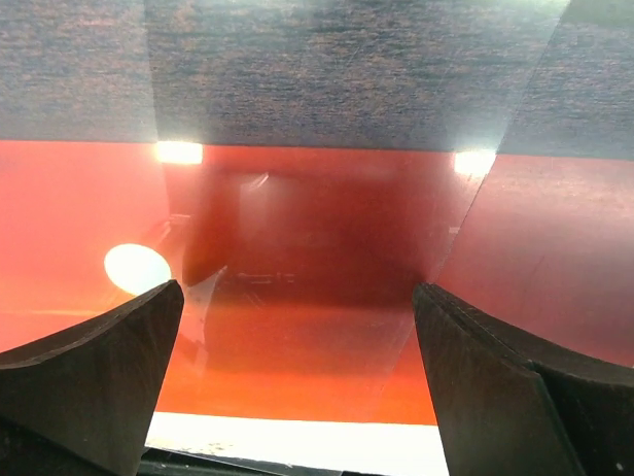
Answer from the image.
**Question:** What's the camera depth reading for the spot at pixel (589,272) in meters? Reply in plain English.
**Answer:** In camera coordinates, the spot at pixel (589,272) has a depth of 0.148 m.

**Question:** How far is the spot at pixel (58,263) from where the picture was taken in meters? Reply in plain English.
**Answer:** The scene depth at the spot at pixel (58,263) is 0.159 m.

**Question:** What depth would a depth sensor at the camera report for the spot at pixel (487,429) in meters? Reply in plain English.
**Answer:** Relative to the camera, the spot at pixel (487,429) sits at a depth of 0.088 m.

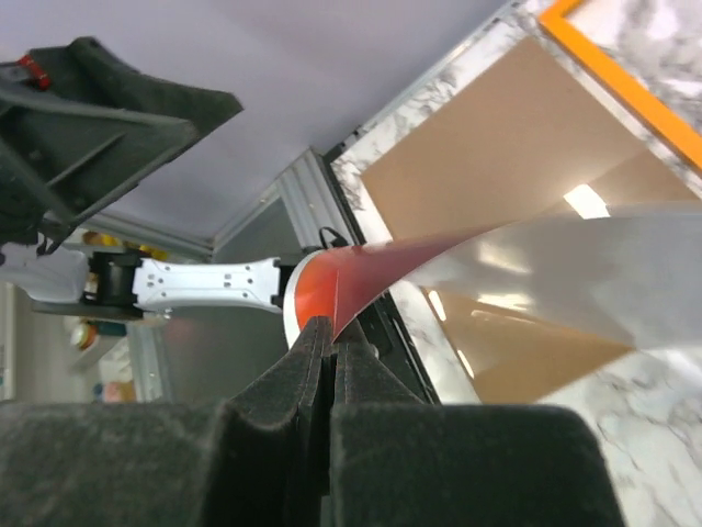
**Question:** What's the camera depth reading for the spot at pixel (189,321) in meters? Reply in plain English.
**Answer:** In camera coordinates, the spot at pixel (189,321) has a depth of 0.847 m.

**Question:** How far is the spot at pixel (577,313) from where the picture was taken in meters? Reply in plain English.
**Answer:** The scene depth at the spot at pixel (577,313) is 0.472 m.

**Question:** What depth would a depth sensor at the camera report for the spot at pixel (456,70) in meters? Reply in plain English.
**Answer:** Relative to the camera, the spot at pixel (456,70) sits at a depth of 0.634 m.

